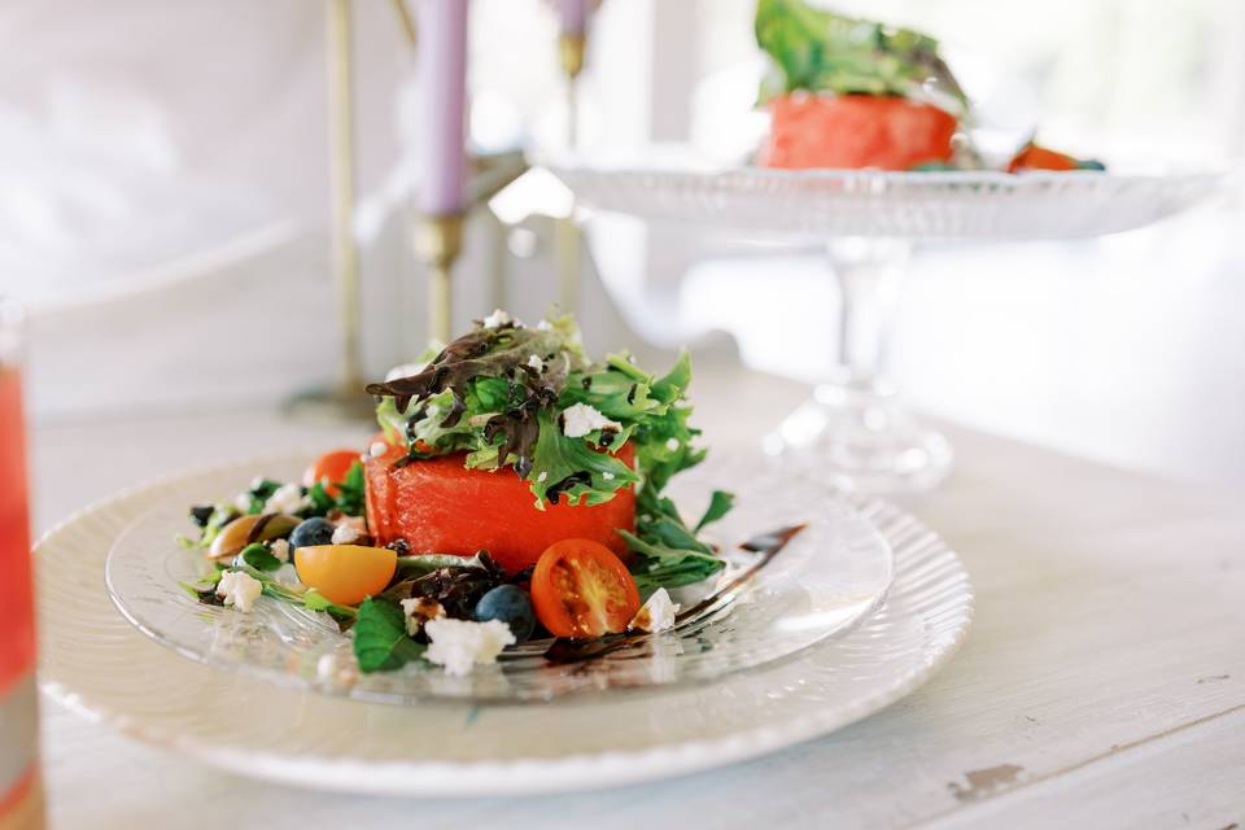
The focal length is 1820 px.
Q1. please estimate depth for the red cherry tomato half at column 582, row 590
[mm]
A1. 498

Q2. Given 200 mm, is the clear glass plate with ridged rim at column 669, row 658 nearer the camera than that?
A2. no

Q3. What is the direct line distance between the yellow cherry tomato half at column 345, row 571 and the crumbled feta cheese at column 466, row 643? [mm]
A3. 59

Q4. From this vantage point, how far off is the yellow cherry tomato half at column 345, row 571? [mm]
A4. 498

Q5. Estimate how far from the lens the crumbled feta cheese at column 466, row 643 is. [mm]
A5. 455

